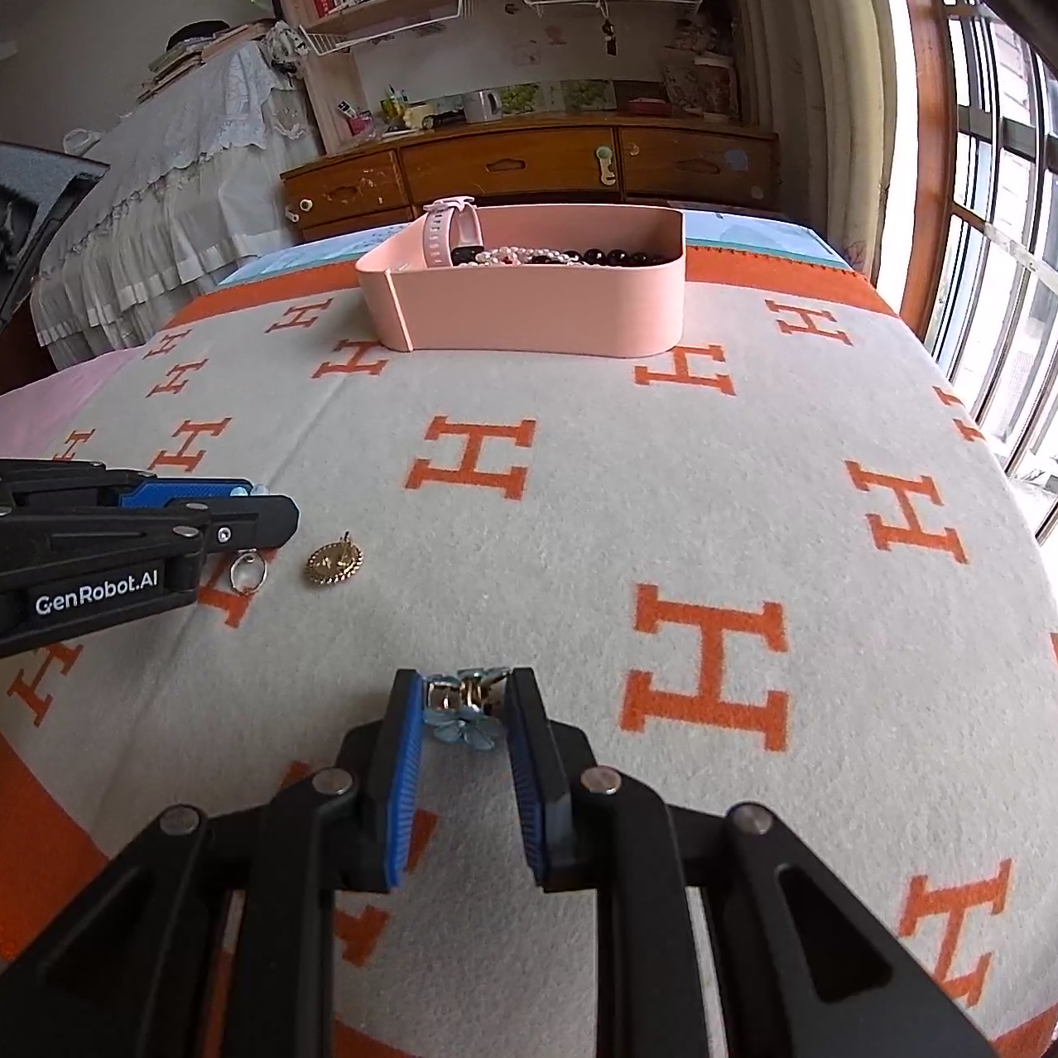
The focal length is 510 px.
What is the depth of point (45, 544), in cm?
9.0
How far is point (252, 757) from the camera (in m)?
0.132
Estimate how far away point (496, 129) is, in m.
0.805
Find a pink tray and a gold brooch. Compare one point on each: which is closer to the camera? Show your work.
Pink tray: pixel (500, 308), depth ≈ 22.2 cm
Gold brooch: pixel (334, 562), depth ≈ 16.7 cm
Depths: 16.7 < 22.2
Closer to the camera: gold brooch
